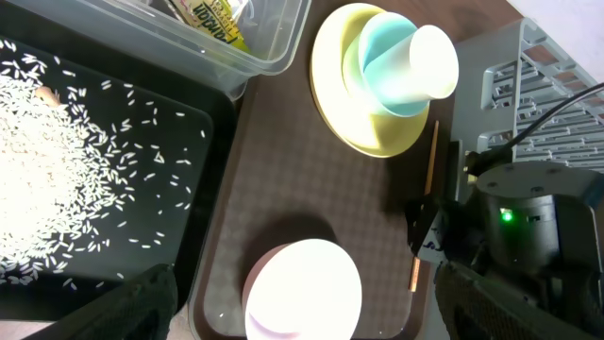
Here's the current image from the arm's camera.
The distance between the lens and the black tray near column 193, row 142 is 0.277 meters.
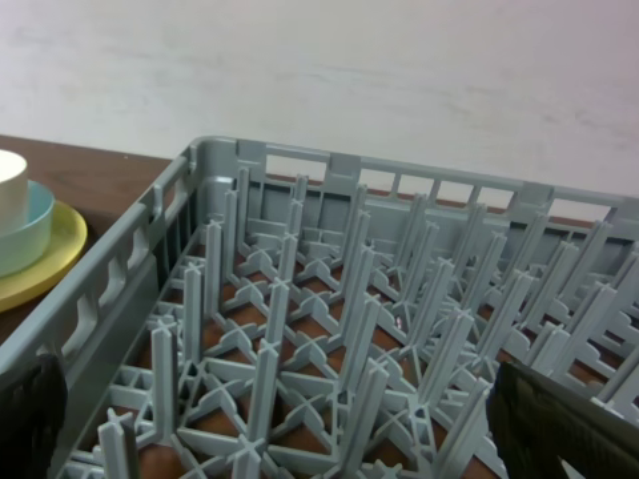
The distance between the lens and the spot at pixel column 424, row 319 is 0.338 meters.
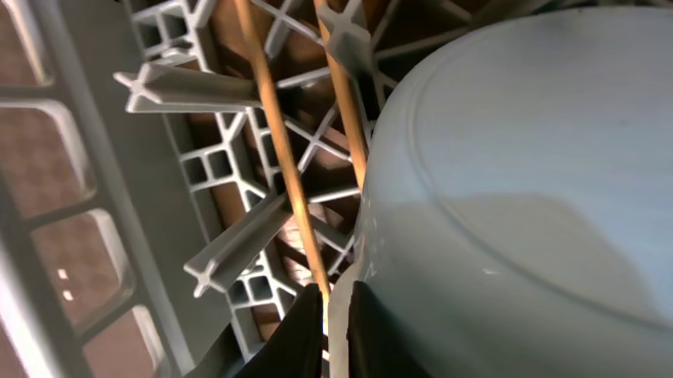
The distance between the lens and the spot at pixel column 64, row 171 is 0.193 meters.
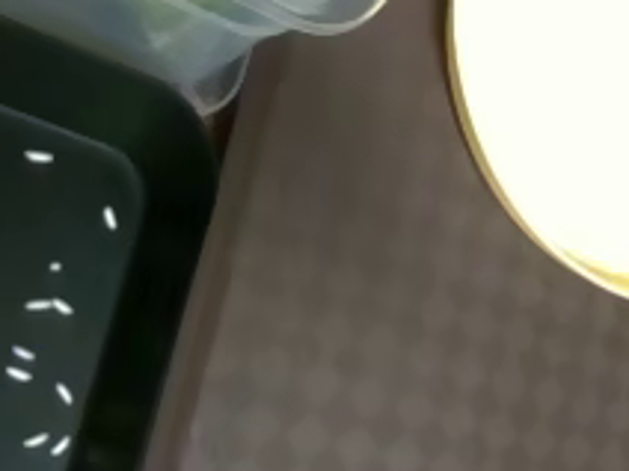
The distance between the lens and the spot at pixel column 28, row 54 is 0.277 meters.
